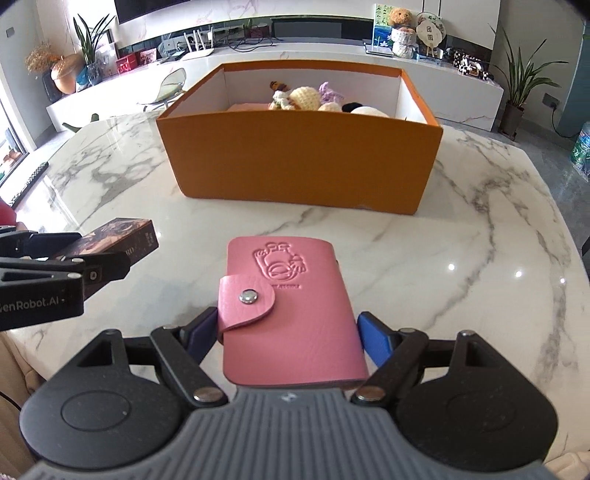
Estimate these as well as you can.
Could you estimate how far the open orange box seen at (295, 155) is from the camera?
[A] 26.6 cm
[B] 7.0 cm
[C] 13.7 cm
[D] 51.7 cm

A

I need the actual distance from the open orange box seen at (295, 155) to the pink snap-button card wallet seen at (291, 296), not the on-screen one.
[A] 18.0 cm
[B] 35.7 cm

A

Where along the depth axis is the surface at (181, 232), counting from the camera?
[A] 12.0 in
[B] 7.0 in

A

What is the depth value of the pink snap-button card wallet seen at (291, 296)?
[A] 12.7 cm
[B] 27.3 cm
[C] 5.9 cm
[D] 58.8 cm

A

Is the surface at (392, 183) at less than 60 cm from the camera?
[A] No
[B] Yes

B

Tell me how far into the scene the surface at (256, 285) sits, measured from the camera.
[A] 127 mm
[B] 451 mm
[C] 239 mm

A

